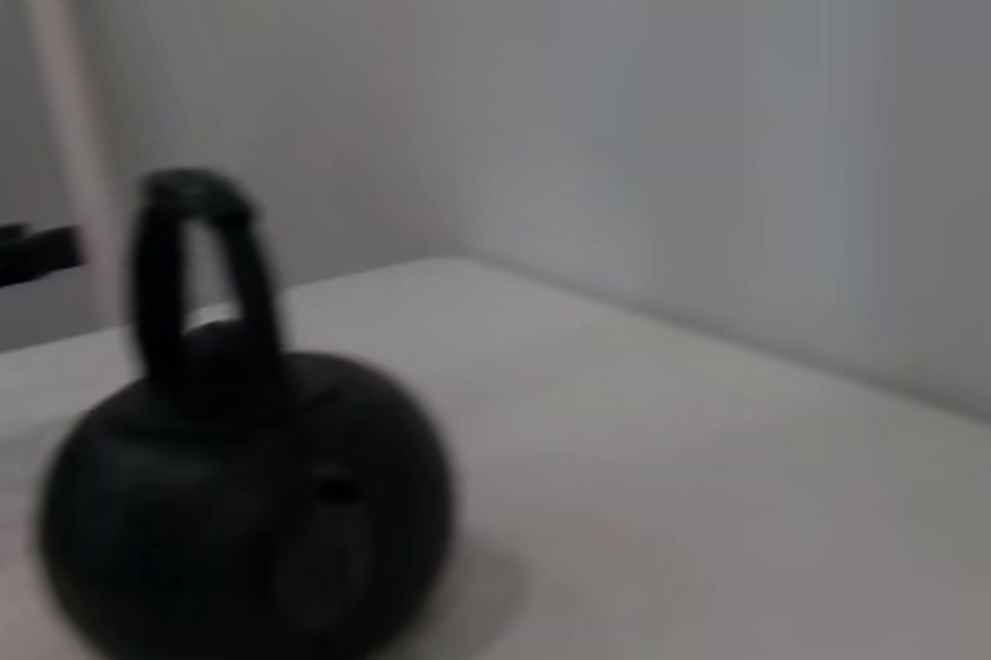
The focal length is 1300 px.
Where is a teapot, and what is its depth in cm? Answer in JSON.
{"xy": [243, 521], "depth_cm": 38.0}
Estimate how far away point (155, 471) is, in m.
0.392
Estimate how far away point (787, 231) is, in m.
0.668
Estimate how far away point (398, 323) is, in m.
0.804
